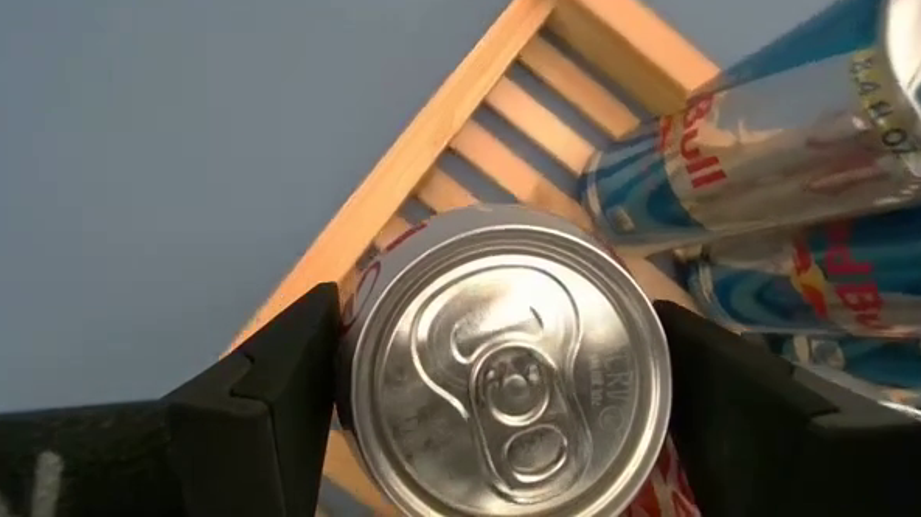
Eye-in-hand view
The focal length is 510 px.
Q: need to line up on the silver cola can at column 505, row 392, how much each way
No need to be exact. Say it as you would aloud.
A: Zero centimetres to the left, one centimetre down.
